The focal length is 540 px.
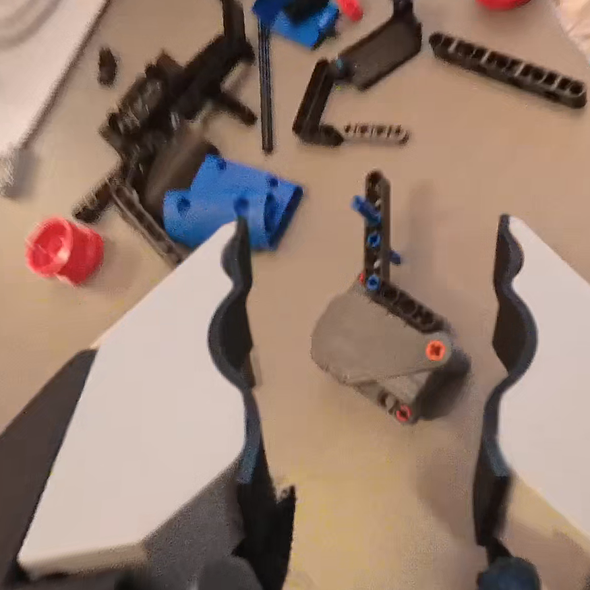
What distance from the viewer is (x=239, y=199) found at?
0.242m

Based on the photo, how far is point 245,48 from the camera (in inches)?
10.74

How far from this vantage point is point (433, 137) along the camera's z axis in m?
0.218

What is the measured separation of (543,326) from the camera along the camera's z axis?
89mm

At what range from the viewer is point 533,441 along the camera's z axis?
71mm

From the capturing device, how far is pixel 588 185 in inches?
7.12

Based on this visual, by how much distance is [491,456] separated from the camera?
0.070 meters

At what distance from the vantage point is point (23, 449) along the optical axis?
0.264ft
